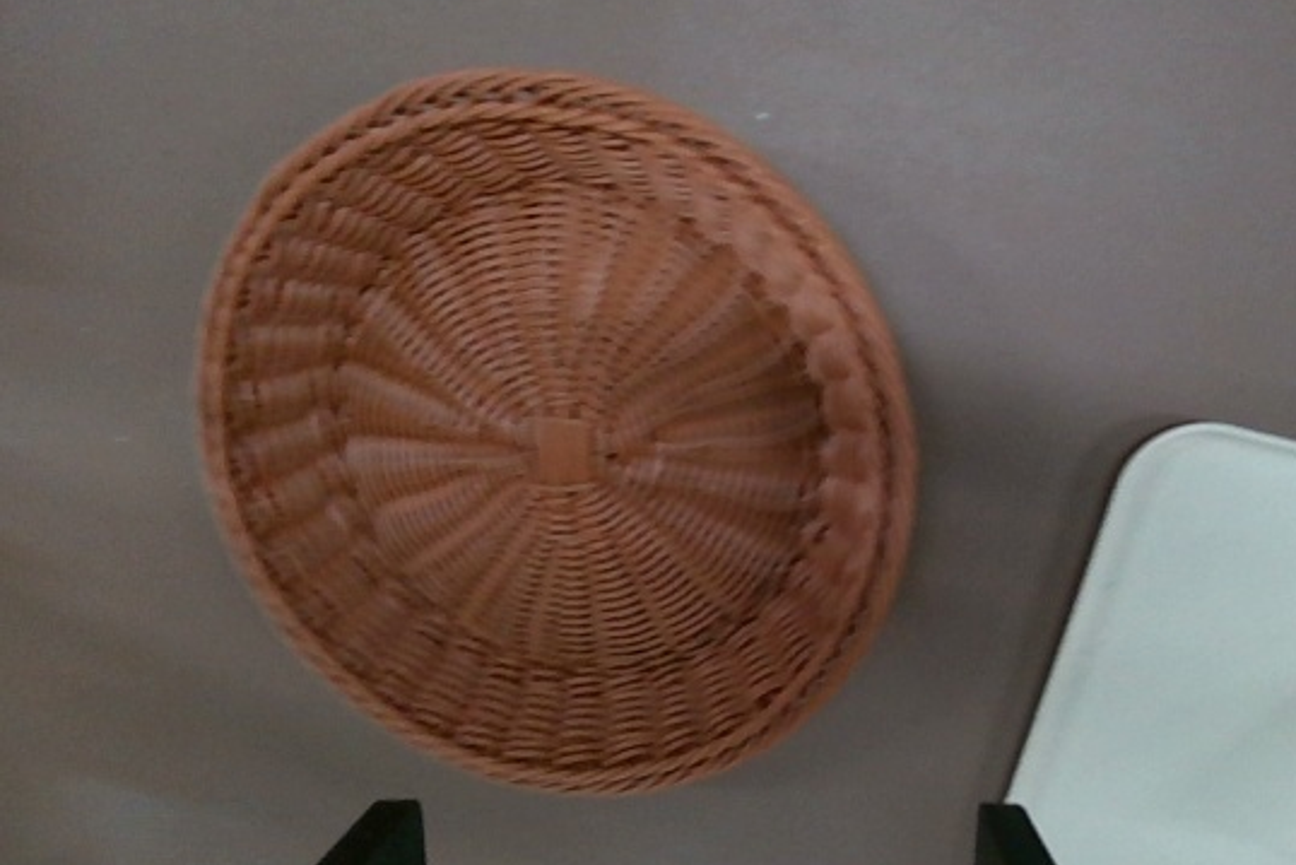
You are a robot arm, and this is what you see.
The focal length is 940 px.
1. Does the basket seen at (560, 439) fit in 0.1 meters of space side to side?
no
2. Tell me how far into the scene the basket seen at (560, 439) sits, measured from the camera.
Roughly 0.406 meters.
